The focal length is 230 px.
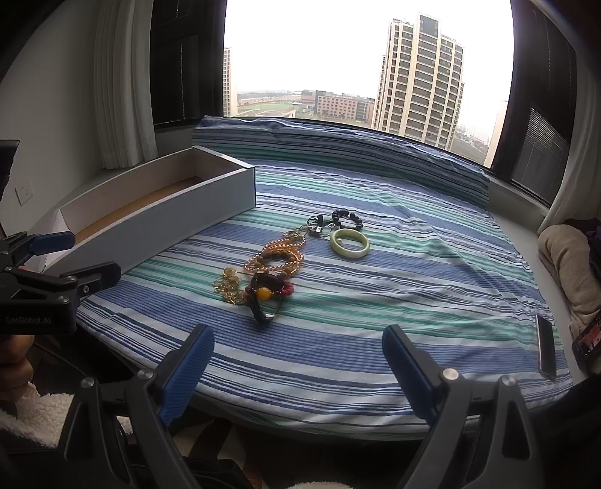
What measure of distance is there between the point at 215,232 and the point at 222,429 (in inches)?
14.51

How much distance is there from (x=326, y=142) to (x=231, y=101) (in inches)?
19.91

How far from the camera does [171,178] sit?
605mm

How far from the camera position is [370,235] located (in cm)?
47.0

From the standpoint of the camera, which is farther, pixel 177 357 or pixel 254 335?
pixel 254 335

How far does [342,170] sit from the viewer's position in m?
0.73

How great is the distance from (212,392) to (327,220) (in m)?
0.39

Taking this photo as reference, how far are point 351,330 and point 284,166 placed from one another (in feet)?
1.99

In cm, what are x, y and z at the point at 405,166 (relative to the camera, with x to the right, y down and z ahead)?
(38.2, -32.7, 70.3)

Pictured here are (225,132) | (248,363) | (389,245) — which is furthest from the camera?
(225,132)

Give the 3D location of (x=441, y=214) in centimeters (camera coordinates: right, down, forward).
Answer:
(42.6, -13.4, 58.1)

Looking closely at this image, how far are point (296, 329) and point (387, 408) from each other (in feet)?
0.53

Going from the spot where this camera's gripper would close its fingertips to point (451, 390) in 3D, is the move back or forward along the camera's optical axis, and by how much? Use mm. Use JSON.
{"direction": "back", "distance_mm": 72}

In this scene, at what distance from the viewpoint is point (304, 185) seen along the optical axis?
2.056 feet

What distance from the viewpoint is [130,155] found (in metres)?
0.76

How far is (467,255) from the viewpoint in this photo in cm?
44.4

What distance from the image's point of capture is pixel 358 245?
0.45 m

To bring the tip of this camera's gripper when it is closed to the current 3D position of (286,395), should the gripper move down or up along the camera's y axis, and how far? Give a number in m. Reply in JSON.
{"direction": "down", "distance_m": 0.121}

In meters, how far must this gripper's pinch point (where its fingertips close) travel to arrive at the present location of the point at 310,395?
0.16

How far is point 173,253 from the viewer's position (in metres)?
0.40

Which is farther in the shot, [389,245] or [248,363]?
[389,245]

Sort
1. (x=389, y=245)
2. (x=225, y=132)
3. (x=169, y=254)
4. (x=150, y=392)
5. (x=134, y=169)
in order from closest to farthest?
(x=150, y=392) < (x=169, y=254) < (x=389, y=245) < (x=134, y=169) < (x=225, y=132)

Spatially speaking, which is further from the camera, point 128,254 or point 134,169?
point 134,169

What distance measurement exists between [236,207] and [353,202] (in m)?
0.29

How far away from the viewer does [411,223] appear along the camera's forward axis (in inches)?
20.44

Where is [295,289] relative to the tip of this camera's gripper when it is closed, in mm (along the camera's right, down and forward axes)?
(-4, 10, 226)

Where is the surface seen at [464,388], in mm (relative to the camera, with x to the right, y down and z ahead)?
(59, 45, 56)
